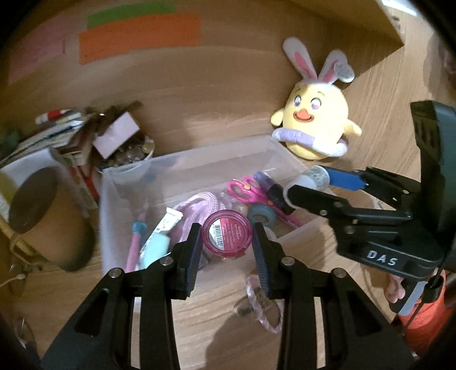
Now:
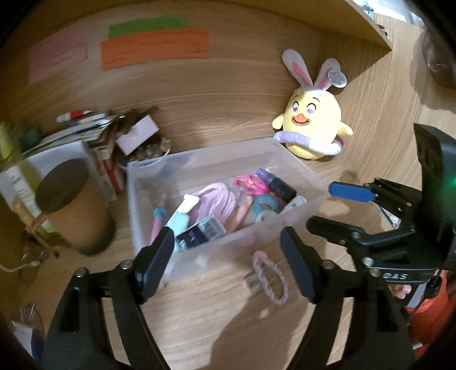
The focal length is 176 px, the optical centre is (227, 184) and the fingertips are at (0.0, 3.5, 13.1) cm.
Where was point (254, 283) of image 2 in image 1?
[247, 311]
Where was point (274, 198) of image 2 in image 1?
[272, 208]
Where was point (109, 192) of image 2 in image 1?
[88, 200]
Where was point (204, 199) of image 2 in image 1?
[190, 211]
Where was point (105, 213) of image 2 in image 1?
[81, 226]
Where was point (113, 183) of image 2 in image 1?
[91, 190]
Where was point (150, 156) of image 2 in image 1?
[131, 160]
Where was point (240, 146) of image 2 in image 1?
[235, 145]
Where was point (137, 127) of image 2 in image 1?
[115, 126]
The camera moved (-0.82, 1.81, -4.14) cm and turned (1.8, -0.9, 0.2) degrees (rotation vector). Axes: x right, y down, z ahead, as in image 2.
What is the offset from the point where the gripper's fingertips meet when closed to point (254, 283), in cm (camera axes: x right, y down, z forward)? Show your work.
Same point in image 1: (247, 311)
Lens distortion: too large to triangulate
Depth ≈ 19.2 cm
Right of the camera ≈ 3.3 cm
Down from the camera ≈ 12.4 cm
From the fingertips = (right, down, depth) - fingertips = (3.3, 12.4, 19.2) - (0.0, 3.5, 13.1) = (3.3, 8.9, 6.1) cm
Between the fingers? no
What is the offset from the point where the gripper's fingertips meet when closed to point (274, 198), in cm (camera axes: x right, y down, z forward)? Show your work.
Same point in image 1: (272, 208)
Lens distortion: small
With the camera's turn undone = (272, 208) rotated by (-1.8, 0.9, -0.2) degrees = (275, 214)
Disparity in y = 214 - 198 = 16 px
Pixels from centre = 214 - 184 = 30 px
Depth = (focal length * move down - pixels from centre * move ahead) / disparity = (176 * 1.81 - 30 * (-4.14)) / 16 = (318.56 - (-124.2)) / 16 = 442.76 / 16 = 27.7 cm
Right of the camera ≈ 7.6 cm
Down from the camera ≈ 2.3 cm
From the fingertips = (right, down, depth) - fingertips = (7.6, 2.3, 27.7) - (0.0, 3.5, 13.1) = (7.6, -1.2, 14.6) cm
Between the fingers? no
